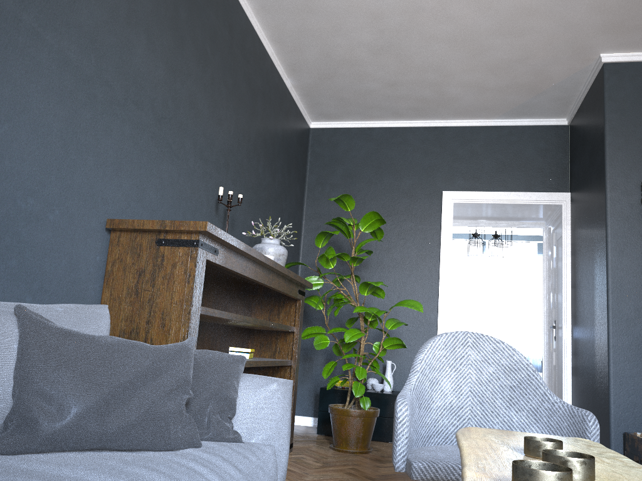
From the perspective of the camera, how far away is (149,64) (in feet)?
8.64

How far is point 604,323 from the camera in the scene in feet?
12.7

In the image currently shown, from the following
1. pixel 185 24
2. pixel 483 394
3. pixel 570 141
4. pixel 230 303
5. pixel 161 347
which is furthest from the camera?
pixel 570 141

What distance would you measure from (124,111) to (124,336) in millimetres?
983

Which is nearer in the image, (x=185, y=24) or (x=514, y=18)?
(x=185, y=24)

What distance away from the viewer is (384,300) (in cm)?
525

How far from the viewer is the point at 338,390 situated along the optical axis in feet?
15.3

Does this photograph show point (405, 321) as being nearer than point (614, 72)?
No

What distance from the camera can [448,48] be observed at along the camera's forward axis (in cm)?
418

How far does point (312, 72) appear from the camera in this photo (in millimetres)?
4706

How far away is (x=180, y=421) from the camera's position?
4.82 feet

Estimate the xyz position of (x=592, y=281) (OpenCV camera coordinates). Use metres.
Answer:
(2.06, 0.24, 4.22)

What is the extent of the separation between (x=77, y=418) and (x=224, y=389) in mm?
492

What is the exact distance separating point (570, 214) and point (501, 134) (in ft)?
3.26

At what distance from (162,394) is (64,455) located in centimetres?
26

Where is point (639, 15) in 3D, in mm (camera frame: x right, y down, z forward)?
(2076, -1528, 3626)

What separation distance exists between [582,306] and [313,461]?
2514 millimetres

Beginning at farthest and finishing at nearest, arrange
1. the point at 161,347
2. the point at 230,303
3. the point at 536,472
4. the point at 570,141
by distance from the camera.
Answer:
the point at 570,141, the point at 230,303, the point at 161,347, the point at 536,472

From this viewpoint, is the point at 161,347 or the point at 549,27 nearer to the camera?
the point at 161,347

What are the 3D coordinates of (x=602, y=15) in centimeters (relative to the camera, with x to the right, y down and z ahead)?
(185, -154, 365)

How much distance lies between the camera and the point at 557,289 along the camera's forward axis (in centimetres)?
564

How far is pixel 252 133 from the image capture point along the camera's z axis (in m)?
4.05

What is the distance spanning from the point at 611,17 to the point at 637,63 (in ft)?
1.95
